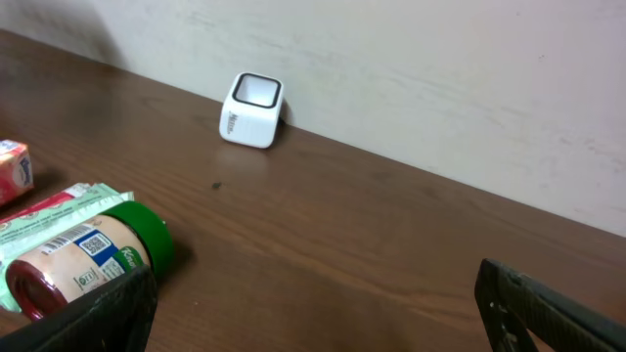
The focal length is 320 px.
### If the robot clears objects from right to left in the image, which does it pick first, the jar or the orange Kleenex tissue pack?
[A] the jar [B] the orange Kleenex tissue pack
A

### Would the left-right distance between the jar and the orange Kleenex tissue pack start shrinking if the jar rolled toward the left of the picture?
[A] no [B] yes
B

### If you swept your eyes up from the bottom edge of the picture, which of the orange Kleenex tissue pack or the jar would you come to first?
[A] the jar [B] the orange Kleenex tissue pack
A

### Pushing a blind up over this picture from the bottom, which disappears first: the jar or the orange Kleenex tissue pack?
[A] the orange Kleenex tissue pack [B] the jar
B

